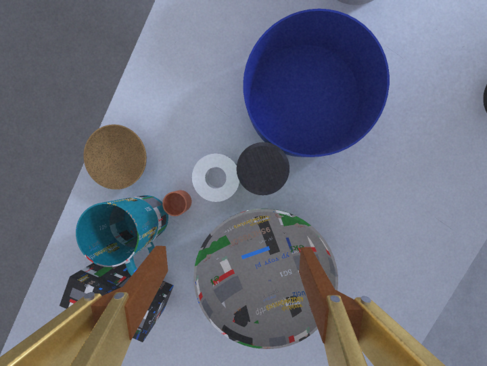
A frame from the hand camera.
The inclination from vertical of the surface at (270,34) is 2°.
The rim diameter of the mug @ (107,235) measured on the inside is 2.9 in.
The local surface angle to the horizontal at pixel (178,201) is 0°.
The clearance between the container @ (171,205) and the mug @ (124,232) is 0.3 in.
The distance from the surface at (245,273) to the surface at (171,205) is 6.2 in.
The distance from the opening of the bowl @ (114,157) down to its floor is 0.9 in.
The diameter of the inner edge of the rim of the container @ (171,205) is 1.3 in.
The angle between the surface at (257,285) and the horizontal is 0°.
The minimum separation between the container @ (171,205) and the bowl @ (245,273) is 2.1 in.
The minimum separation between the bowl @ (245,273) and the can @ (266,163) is 1.0 in.
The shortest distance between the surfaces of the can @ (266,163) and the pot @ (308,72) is 0.2 in.
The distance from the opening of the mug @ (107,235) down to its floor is 3.8 in.
